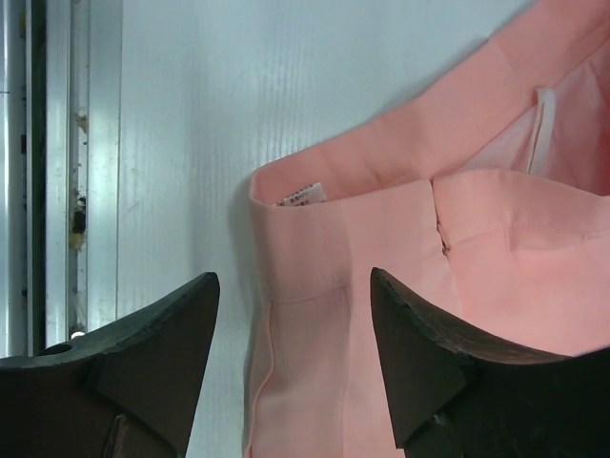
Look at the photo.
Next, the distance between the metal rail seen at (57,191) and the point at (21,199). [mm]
Approximately 17 millimetres.

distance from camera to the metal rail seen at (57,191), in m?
0.173 metres from the camera.

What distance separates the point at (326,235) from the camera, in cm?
It's 18.6 centimetres away.

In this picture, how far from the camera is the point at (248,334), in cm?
It's about 19.5 centimetres away.

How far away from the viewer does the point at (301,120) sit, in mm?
The camera is 196 millimetres from the point at (301,120).

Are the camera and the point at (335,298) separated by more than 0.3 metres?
no

